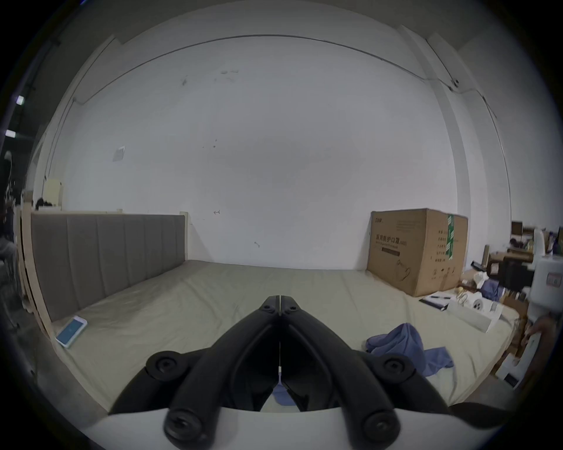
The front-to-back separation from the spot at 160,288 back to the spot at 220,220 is 0.61 meters.
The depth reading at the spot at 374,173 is 1.25 meters.
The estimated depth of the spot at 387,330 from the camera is 0.43 meters.
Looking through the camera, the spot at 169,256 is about 0.93 meters away.
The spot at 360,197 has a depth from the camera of 1.26 meters.
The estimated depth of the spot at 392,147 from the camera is 1.25 meters.
